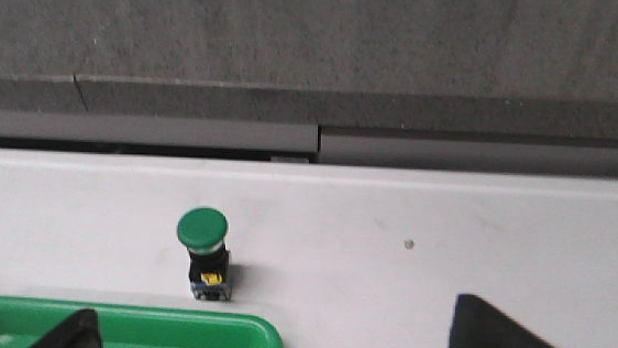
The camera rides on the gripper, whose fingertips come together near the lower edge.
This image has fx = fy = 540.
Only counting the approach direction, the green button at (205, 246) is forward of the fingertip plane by 26 cm.
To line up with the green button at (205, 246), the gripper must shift left.
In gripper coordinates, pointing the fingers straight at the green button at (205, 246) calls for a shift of 5 cm left and 10 cm down.
